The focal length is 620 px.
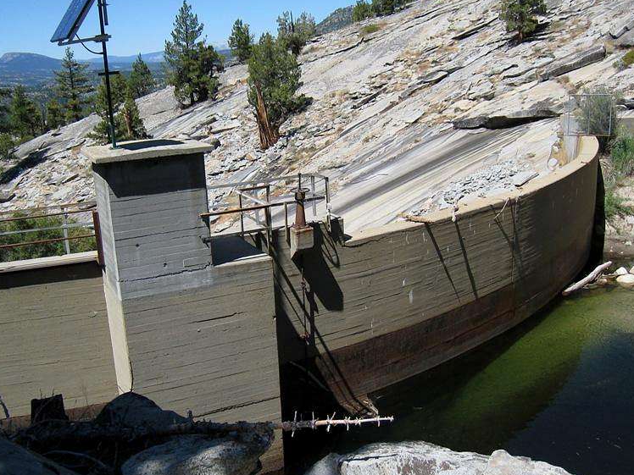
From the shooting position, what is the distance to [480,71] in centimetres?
3414

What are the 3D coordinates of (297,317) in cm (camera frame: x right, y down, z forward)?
(-42, 176, 1367)

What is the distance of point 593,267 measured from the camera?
22.9 m

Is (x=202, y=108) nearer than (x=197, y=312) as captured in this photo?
No

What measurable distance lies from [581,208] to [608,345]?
5.97 metres

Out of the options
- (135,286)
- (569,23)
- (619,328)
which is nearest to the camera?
(135,286)

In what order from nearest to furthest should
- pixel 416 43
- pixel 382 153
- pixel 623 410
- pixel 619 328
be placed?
1. pixel 623 410
2. pixel 619 328
3. pixel 382 153
4. pixel 416 43

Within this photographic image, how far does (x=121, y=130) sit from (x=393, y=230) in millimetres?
30112

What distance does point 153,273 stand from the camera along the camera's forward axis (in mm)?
11130

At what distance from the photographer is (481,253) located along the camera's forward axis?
16726 mm

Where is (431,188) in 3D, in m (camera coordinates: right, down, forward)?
(3.97, -1.72, 21.82)

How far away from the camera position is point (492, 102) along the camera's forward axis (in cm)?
2923

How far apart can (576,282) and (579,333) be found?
3954 millimetres

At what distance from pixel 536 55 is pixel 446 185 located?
15.6 metres

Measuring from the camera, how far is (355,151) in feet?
99.8

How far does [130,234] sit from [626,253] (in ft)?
61.6

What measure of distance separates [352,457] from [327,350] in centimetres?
534

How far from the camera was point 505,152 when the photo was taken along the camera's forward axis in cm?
2350

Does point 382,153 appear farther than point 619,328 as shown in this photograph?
Yes

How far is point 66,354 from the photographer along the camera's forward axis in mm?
12280

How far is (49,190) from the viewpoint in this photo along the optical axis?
1669 inches

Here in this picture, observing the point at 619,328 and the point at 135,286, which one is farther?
the point at 619,328

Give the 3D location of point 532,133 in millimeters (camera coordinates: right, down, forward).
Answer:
(8527, -4131, 24902)
